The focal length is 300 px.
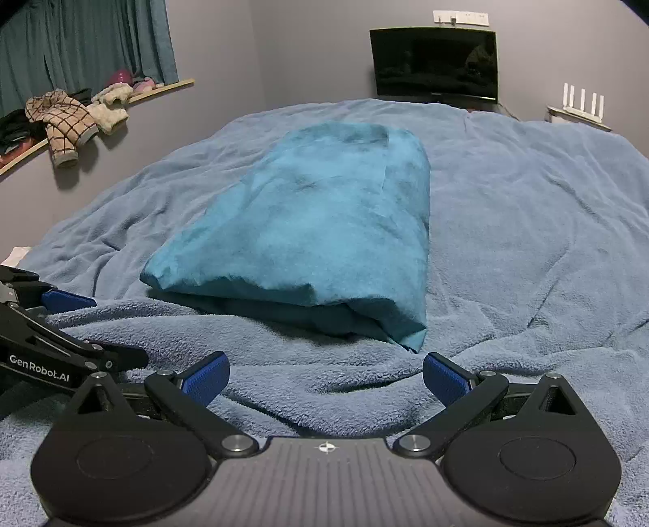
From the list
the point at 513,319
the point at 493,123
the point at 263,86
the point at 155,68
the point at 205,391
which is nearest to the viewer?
the point at 205,391

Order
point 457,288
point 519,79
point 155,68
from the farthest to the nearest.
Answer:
point 155,68, point 519,79, point 457,288

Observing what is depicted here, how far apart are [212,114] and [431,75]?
153.0 centimetres

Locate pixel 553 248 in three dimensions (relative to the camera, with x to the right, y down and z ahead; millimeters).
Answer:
(295, -45, 310)

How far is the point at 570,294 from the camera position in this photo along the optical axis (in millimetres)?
252

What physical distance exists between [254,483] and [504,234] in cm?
39.1

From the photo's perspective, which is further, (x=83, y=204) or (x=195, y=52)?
(x=195, y=52)

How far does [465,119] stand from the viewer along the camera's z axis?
0.810 m

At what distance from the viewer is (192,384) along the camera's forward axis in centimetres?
9.4

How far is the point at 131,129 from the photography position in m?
1.420

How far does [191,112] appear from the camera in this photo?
173.0 centimetres

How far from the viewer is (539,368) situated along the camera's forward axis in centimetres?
19.2

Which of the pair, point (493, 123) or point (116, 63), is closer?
point (493, 123)

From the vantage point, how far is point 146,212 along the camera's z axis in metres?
0.578

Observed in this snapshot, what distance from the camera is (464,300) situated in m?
0.278

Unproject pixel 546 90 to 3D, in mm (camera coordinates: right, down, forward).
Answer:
(1265, -1105, 1108)

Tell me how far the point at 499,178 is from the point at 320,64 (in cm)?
201.7

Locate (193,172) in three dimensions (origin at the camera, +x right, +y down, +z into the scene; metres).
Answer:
(-0.364, -0.304, 0.738)

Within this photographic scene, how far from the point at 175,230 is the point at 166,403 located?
52.3 cm

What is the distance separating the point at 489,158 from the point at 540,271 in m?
0.411

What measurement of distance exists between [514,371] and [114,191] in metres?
0.989

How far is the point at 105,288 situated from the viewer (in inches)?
16.34

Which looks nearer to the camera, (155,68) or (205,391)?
(205,391)
